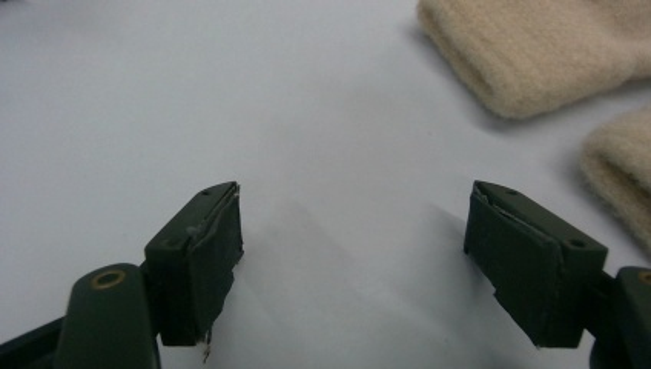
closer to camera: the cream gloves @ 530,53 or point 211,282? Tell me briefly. That would be point 211,282.
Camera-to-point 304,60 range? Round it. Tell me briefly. The depth is 0.15 m.
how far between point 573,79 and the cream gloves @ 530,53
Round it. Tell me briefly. 0.02 m or so.
